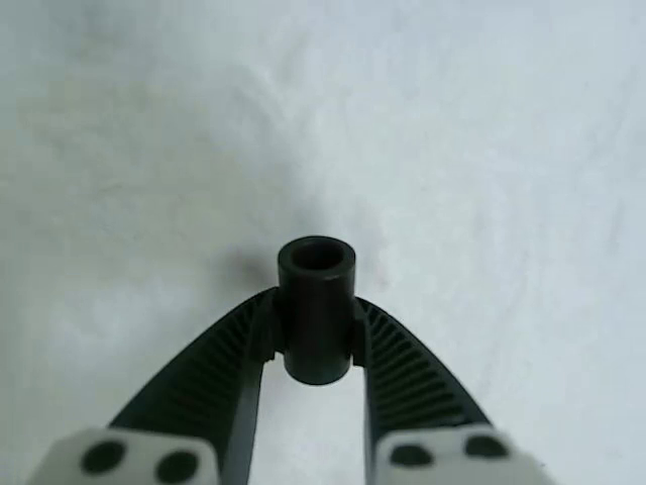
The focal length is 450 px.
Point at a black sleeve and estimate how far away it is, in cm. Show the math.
Pixel: (318, 302)
Edge pixels: (318, 235), (318, 384)
Size in pixels = 384 − 235 = 149 px
Real size ≈ 4.1 cm
Distance = focal length × real size ÷ size in pixels = 450 × 4.1 ÷ 149 = 12.4 cm
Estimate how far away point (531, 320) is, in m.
0.148
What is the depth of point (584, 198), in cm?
14.2
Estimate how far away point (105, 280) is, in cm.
13.7
